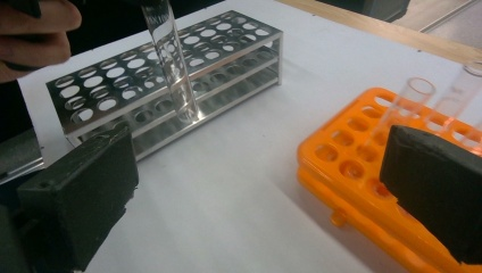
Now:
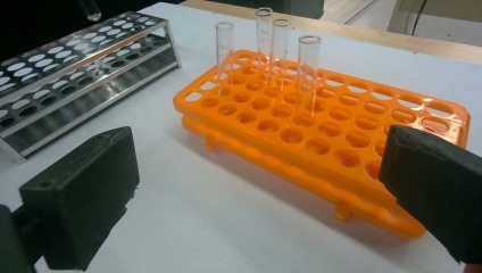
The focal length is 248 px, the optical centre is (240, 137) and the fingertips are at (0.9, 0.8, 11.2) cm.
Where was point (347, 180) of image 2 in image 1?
out of view
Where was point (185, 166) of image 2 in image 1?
[299, 236]
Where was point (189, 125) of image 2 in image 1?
[306, 181]
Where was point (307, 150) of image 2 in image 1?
out of view
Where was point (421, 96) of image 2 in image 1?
out of view
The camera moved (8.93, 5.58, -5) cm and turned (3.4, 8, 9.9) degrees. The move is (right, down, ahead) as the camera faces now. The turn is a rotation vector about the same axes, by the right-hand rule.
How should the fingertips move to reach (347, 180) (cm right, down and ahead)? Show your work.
Match in image 1: out of view, so can't triangulate
Estimated depth ≈ 16.9 cm
Right of the camera = (x - centre x) × depth / focal length = (347 - 240) × 16.9 / 248 = 7.3 cm
Down from the camera = (y - centre y) × depth / focal length = (180 - 137) × 16.9 / 248 = 2.9 cm
Offset = (right, down, depth) - fingertips = (7.3, 2.9, 16.9) - (0.9, 0.8, 11.2) = (6.4, 2.1, 5.7) cm
Would the fingertips close on that exact spot? no
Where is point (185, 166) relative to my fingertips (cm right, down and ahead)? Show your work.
Match in image 1: (299, 236)
Lens distortion: small
Without the rotation = (299, 236) rotated by (-3.4, -8, -9.9) degrees = (282, 242)
Parallax in x = 282 - 185 = 97 px
Pixels from centre = 282 - 240 = 42 px
Depth = (focal length × move right - pixels from centre × move ahead) / parallax = (248 × 8.93 - 42 × (-5)) / 97 = (2214.64 - (-210)) / 97 = 2424.64 / 97 = 25.0 cm
Right of the camera = (x - centre x) × depth / focal length = (185 - 240) × 25.0 / 248 = -5.5 cm
Down from the camera = (y - centre y) × depth / focal length = (166 - 137) × 25.0 / 248 = 2.9 cm
Offset = (right, down, depth) - fingertips = (-5.5, 2.9, 25.0) - (0.9, 0.8, 11.2) = (-6.4, 2.1, 13.8) cm
Would the fingertips close on that exact spot? no
